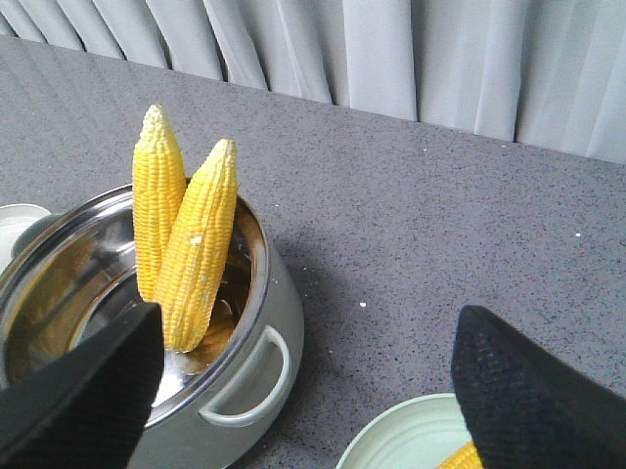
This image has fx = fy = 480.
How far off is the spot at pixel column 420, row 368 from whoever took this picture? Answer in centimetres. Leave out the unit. 42.8
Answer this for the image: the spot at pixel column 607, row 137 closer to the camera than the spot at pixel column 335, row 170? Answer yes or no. Yes.
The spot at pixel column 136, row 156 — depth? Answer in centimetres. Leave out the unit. 39.4
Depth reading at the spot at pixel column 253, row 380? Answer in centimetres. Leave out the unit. 33.9
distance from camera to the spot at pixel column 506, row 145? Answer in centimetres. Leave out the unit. 58.9
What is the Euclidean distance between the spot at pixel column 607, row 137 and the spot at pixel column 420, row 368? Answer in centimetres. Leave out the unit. 32.5
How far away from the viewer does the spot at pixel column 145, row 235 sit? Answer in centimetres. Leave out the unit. 40.7
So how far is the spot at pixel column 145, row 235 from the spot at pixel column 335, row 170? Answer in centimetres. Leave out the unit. 27.9
